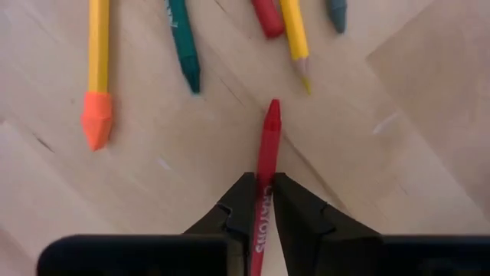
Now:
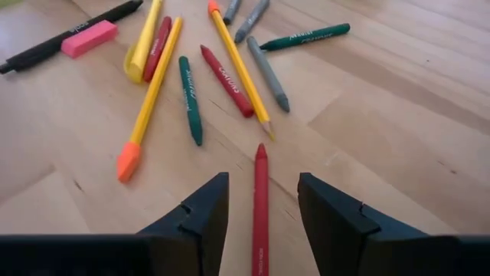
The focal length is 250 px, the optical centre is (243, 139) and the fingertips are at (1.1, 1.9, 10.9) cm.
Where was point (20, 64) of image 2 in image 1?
out of view
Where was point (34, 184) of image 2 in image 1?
out of view
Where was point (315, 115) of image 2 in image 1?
[383, 39]
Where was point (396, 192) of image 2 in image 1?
[448, 178]
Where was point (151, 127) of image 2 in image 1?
[116, 57]
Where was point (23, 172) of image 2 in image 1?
out of view
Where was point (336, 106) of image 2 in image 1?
[421, 23]
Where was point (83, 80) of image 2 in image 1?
out of view
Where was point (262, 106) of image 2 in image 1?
[301, 28]
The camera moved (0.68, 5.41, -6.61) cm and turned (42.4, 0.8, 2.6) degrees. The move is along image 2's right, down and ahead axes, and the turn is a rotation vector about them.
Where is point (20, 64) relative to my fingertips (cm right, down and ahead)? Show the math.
Same point in image 1: out of view, so can't triangulate
Depth by eye: about 20.4 cm
Right of the camera: about -18.4 cm
Down from the camera: about -6.2 cm
From the fingertips = (right, down, depth) - fingertips = (-18.4, -6.2, 20.4) - (1.1, 1.9, 10.9) = (-19.5, -8.1, 9.5) cm
Is that point where the fingertips would close? no
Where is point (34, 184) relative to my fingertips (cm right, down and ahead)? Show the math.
Same point in image 1: out of view, so can't triangulate
Depth by eye: about 14.7 cm
Right of the camera = (x - centre x) * depth / focal length = (34 - 243) * 14.7 / 250 = -12.3 cm
Down from the camera = (y - centre y) * depth / focal length = (184 - 139) * 14.7 / 250 = 2.6 cm
From the fingertips = (right, down, depth) - fingertips = (-12.3, 2.6, 14.7) - (1.1, 1.9, 10.9) = (-13.4, 0.7, 3.8) cm
Is that point where the fingertips would close? no
